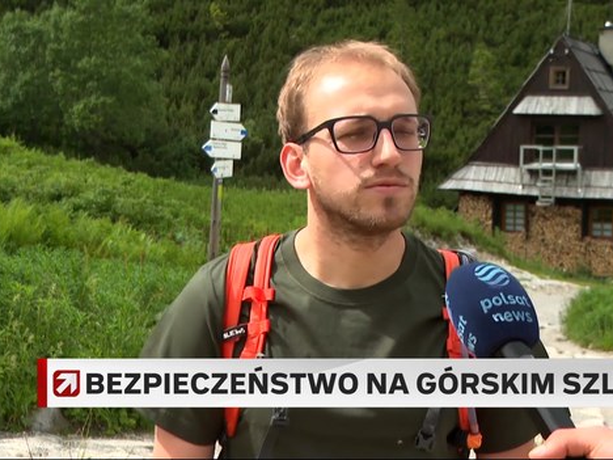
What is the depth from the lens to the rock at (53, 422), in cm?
535.9
